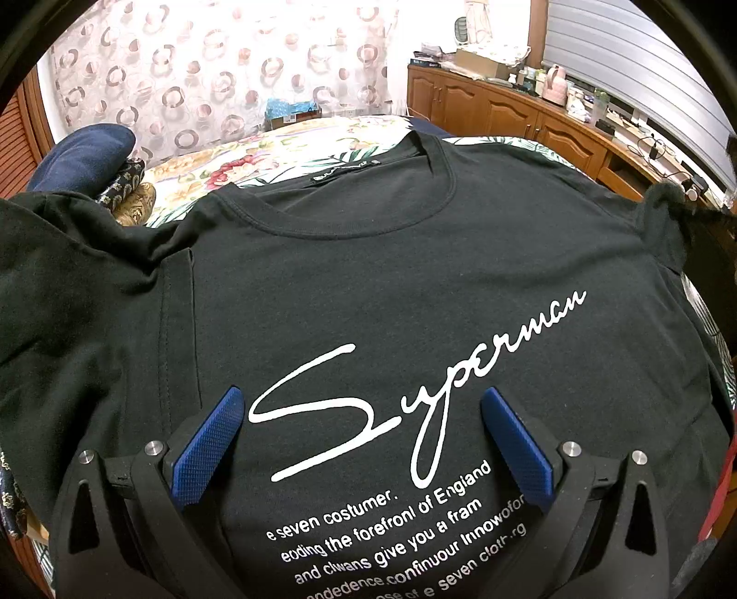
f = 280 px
The z-distance from the camera to the floral bedspread at x=221, y=161 is 84 cm.
By my estimate, the black T-shirt at x=368, y=286 is 15 cm from the camera.
From the viewpoint of this photo, the spot at x=165, y=243 is 15 cm away.
The estimated depth of the spot at x=567, y=496 from the camera is 4 cm.
